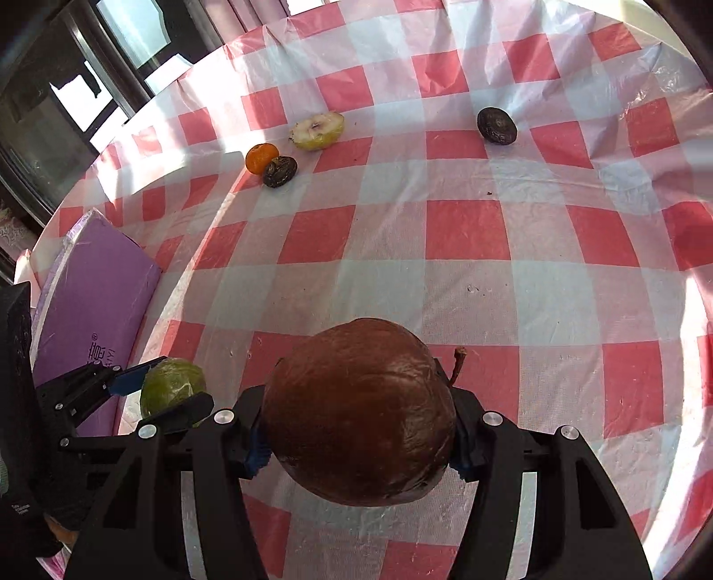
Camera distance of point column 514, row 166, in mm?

191 millimeters or so.

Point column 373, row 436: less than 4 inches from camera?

yes

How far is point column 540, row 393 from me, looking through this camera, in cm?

11.5 centimeters, roughly.

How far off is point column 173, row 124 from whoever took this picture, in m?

It's 0.277 meters away.

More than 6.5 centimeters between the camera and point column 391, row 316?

yes

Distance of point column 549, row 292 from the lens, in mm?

Estimated at 138 millimeters.

